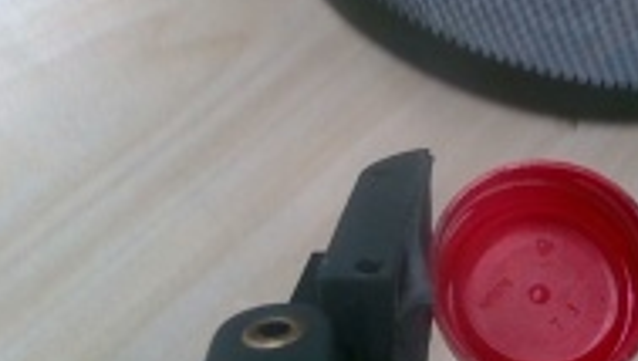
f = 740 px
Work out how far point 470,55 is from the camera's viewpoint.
19.0 cm
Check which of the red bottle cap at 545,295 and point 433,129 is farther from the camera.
point 433,129
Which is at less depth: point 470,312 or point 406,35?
point 470,312
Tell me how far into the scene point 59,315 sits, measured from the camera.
16.0 cm
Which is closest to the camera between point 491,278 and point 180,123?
point 491,278
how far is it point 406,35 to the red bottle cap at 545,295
12.4 cm
